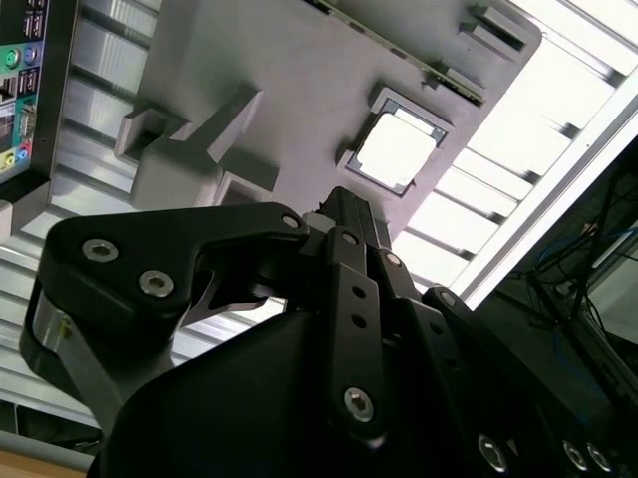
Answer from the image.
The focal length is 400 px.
pixel (153,21) z-depth: 25 cm
farther from camera (pixel (267,113) vs pixel (356,395)): Pixel (267,113)
pixel (528,336) depth estimate: 147 cm
straight-line distance pixel (536,40) to pixel (153,21): 23 cm
which nearer pixel (536,40) vs pixel (625,341): Pixel (536,40)
pixel (606,33) z-depth: 24 cm
line length pixel (356,395) to pixel (625,341): 170 cm
